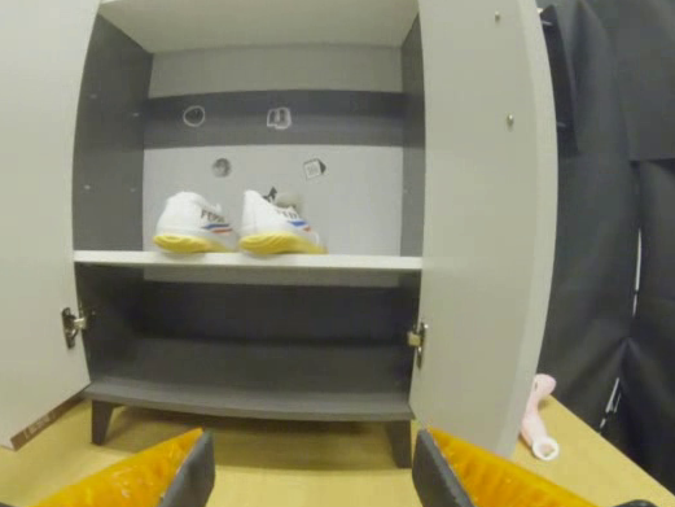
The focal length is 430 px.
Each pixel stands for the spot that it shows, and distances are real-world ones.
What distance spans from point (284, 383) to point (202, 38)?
0.699m

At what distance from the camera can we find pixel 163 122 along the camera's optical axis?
2.345 feet

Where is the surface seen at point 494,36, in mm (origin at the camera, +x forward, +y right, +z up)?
(259, 121, 187)

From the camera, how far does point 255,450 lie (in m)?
0.545

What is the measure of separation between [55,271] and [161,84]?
0.489 m

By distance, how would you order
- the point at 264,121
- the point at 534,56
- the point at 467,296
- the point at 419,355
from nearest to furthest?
1. the point at 534,56
2. the point at 467,296
3. the point at 419,355
4. the point at 264,121

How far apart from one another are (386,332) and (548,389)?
37.9cm

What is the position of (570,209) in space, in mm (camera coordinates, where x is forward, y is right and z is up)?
(981, 624, 141)

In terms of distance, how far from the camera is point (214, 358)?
0.629 meters

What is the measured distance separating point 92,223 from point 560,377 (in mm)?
1202

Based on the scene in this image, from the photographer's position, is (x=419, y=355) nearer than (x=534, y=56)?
No

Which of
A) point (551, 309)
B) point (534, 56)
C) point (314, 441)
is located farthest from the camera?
point (551, 309)

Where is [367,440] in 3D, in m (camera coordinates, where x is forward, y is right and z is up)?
(0.595, 0.051, -0.333)

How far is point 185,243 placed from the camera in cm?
45.4

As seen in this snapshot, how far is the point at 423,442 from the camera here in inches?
5.23

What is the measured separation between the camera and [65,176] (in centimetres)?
45.1

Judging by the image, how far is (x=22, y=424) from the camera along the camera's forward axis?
0.332 metres

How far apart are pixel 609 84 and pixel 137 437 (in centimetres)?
150.6

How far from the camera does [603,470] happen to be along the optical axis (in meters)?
0.472

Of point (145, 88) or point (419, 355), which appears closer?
point (419, 355)

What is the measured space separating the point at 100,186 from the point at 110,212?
0.059 meters

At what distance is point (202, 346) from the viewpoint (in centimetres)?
67.4

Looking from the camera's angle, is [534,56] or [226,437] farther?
[226,437]
